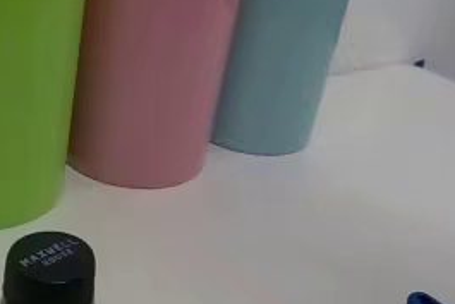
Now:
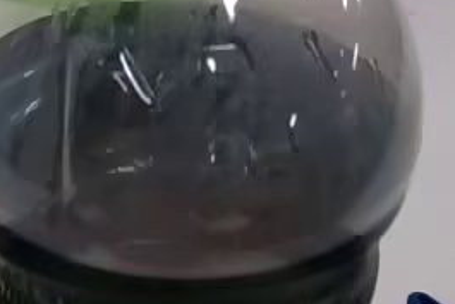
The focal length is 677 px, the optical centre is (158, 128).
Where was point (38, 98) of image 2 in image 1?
out of view
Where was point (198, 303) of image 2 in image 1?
out of view
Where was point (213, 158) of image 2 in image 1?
out of view
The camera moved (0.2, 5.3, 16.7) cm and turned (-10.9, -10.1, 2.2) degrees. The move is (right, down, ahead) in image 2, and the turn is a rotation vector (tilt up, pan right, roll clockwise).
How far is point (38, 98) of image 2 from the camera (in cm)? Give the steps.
Match in image 1: out of view, so can't triangulate
Depth by eye ≈ 7.9 cm
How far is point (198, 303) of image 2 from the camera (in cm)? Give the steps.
Match in image 1: out of view, so can't triangulate
Depth by eye ≈ 8.1 cm
